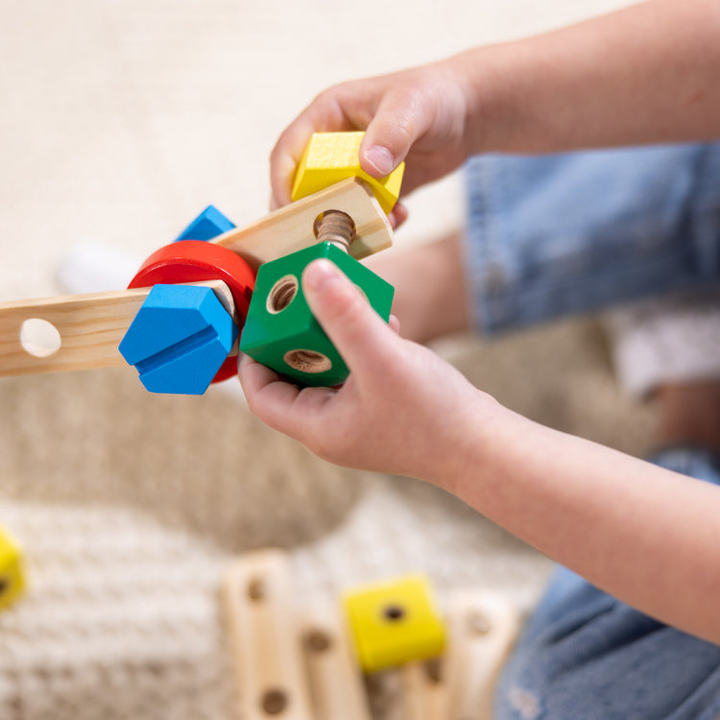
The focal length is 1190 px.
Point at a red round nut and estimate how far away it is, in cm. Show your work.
Pixel: (201, 271)
Edges: (160, 248), (247, 311)
Size in the image = √((247 − 160)² + (311 − 248)²) = 107 px
True size ≈ 3.3 cm
Depth = focal length × true size / size in the image = 1190 × 3.3 / 107 = 36.7 cm
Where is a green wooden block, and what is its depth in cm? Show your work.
Pixel: (294, 318)
Edges: (267, 366), (349, 256)
Size in the image = √((349 − 267)² + (366 − 256)²) = 137 px
True size ≈ 4.0 cm
Depth = focal length × true size / size in the image = 1190 × 4.0 / 137 = 34.7 cm
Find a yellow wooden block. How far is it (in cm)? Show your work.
Pixel: (341, 167)
Edges: (302, 157), (400, 183)
Size in the image = √((400 − 302)² + (183 − 157)²) = 101 px
True size ≈ 3.2 cm
Depth = focal length × true size / size in the image = 1190 × 3.2 / 101 = 37.7 cm
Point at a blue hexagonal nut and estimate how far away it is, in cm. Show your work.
Pixel: (180, 339)
Edges: (145, 387), (213, 292)
Size in the image = √((213 − 145)² + (387 − 292)²) = 117 px
True size ≈ 3.4 cm
Depth = focal length × true size / size in the image = 1190 × 3.4 / 117 = 34.6 cm
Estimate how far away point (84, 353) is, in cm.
36.9
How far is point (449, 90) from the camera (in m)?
0.412
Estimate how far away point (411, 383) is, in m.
0.337
